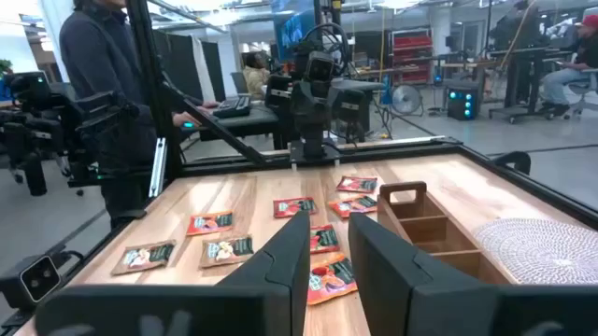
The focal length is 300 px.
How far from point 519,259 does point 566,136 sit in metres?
4.28

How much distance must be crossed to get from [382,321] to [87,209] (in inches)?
134.69

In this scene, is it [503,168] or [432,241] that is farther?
[503,168]

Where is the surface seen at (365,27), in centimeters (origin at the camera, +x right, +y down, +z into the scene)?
(87.3, -187.8, 396.9)

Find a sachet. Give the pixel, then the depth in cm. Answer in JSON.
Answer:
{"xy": [328, 278], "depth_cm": 36.6}

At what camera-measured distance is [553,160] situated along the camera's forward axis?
2.92 metres

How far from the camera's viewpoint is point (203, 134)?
3.540ft

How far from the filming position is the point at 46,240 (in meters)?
2.32

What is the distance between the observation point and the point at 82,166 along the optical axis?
78.2 centimetres

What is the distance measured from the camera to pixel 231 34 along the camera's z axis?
400.0 centimetres

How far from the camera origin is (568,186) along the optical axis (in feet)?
7.90

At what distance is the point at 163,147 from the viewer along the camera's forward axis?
0.74 meters

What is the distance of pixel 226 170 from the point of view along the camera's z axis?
784mm

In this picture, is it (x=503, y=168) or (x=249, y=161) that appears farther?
(x=249, y=161)

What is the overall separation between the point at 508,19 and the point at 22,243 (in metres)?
5.65

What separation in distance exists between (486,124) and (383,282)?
16.447 ft

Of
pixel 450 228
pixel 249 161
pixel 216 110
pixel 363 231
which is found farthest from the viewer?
pixel 216 110

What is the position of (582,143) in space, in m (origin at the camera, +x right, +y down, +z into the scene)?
(3.077, -0.293, 3.265)
